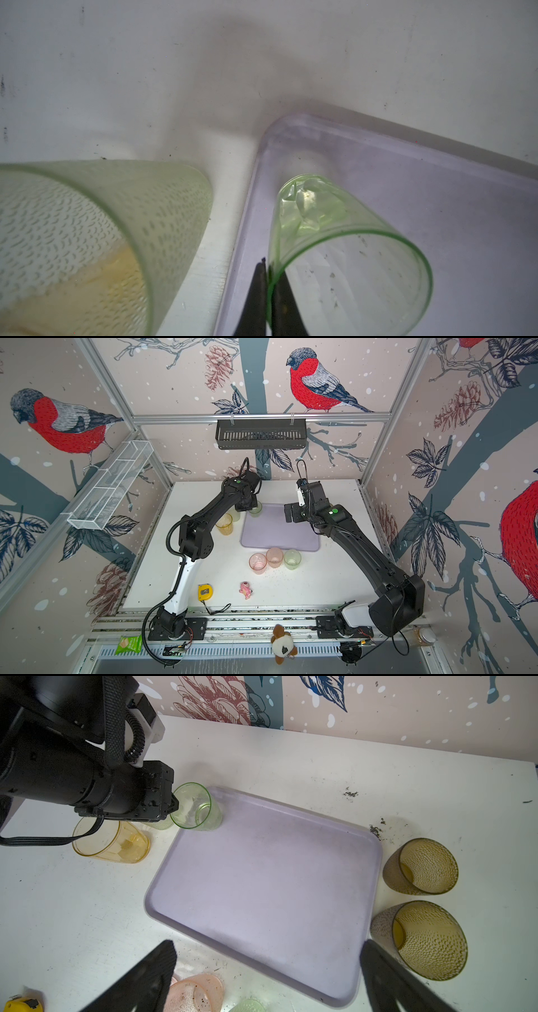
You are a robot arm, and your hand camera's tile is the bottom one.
Say the depth of the lavender tray @ (262, 894).
A. 33.9 cm
B. 22.3 cm
A
How far left or right of the fingertips is the lavender tray @ (262, 894)?
Left by 0.8 cm
